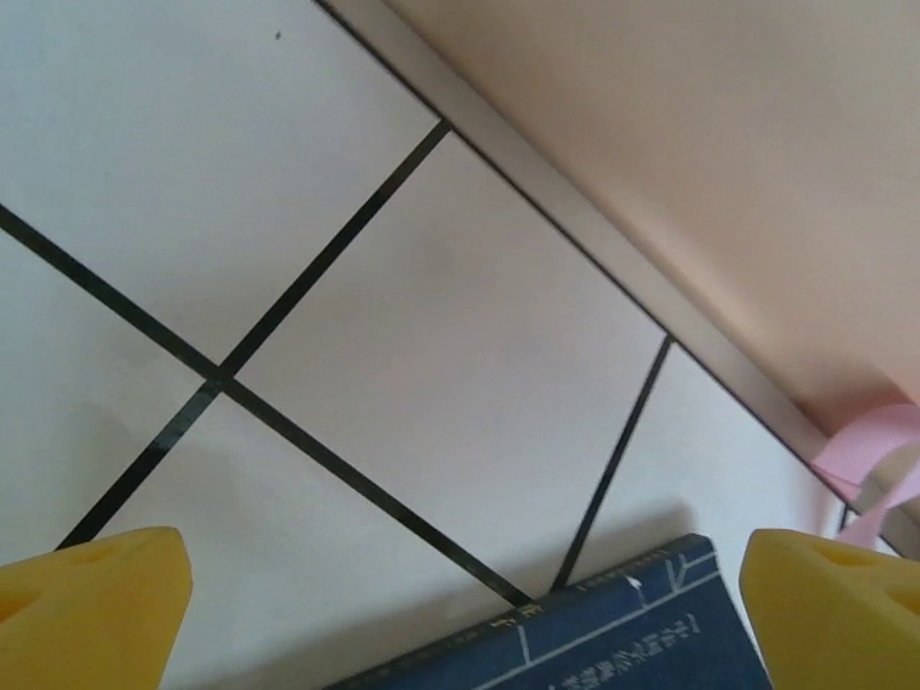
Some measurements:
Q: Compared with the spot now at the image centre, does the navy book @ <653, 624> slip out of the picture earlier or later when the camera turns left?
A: Earlier.
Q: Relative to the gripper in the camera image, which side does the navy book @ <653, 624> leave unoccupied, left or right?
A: Left.
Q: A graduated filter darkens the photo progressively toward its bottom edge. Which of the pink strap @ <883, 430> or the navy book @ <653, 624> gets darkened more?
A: The navy book.
